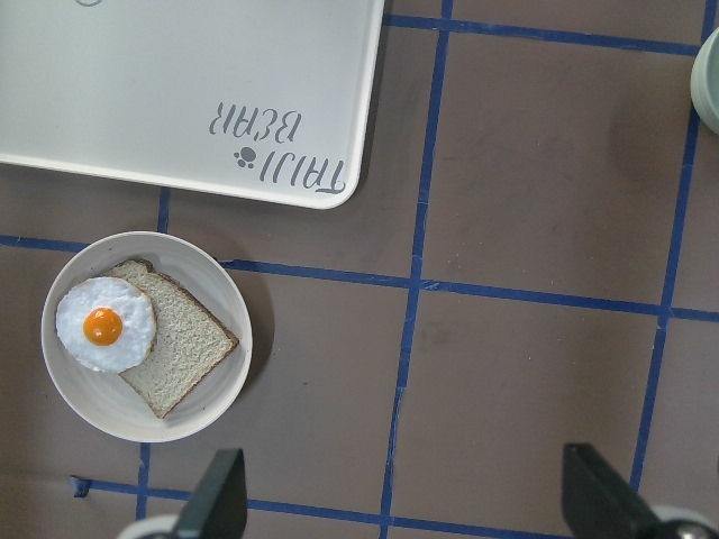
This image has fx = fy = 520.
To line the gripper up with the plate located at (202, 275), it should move 16.4 cm to the left and 2.1 cm up.
